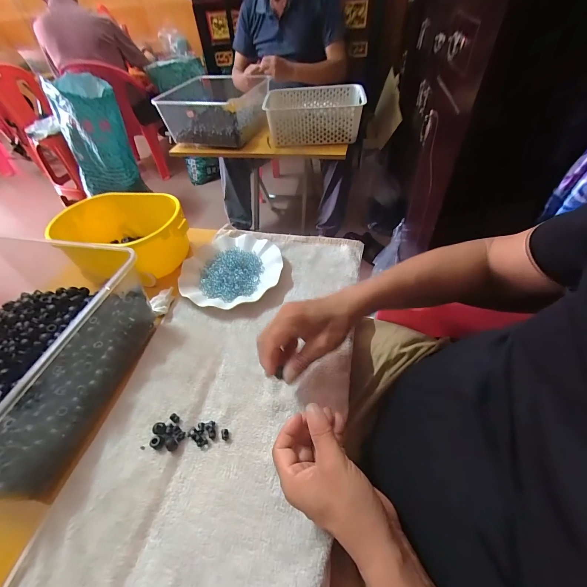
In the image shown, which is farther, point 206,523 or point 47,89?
point 47,89

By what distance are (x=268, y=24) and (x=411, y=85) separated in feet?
2.17

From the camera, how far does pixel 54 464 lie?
1.083ft

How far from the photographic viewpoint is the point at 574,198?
1.733ft

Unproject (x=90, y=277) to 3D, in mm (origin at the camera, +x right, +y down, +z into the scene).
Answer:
(-387, -31, 557)

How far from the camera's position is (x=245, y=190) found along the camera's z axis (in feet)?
6.50

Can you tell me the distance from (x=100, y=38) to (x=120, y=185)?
0.71 m

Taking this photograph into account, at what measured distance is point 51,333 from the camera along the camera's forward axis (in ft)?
1.46

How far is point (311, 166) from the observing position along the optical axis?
54.20 inches

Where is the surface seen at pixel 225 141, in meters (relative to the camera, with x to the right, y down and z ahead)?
(-0.230, -0.511, 0.985)

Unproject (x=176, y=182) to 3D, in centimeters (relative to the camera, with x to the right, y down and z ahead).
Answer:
(-78.9, -74.9, 197.2)

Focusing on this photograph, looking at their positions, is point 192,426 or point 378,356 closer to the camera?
point 192,426

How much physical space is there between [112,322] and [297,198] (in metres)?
1.29

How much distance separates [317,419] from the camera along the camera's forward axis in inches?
11.50

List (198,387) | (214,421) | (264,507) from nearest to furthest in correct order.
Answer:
1. (264,507)
2. (214,421)
3. (198,387)

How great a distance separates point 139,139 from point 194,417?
249.5 centimetres

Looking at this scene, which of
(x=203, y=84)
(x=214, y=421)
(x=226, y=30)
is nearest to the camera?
(x=214, y=421)

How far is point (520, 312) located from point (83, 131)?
168.0cm

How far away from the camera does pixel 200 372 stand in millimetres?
421

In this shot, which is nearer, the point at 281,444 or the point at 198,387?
the point at 281,444

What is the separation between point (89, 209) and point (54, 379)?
35.7cm

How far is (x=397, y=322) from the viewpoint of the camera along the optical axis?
502mm

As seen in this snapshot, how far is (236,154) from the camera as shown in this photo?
0.98 m
